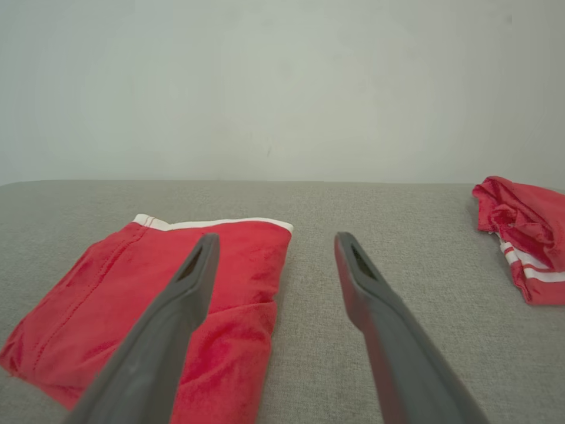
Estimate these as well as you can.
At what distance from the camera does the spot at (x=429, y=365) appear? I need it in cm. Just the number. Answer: 6.0
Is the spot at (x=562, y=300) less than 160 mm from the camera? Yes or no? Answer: no
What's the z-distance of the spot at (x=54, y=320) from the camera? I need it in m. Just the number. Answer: 0.178
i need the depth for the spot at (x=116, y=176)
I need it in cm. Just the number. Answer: 69.8
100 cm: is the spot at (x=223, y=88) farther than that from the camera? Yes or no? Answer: no
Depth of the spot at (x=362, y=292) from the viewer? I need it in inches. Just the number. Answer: 3.3
